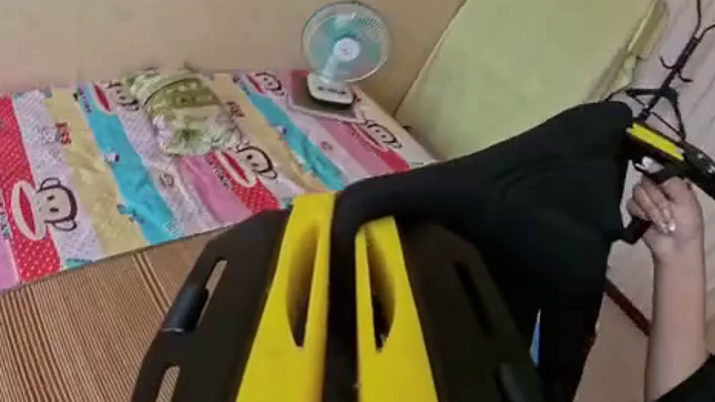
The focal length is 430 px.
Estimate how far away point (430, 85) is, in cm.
260.7
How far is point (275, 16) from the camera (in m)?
1.70
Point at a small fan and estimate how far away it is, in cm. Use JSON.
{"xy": [345, 45], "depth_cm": 166.1}
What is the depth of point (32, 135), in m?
1.10
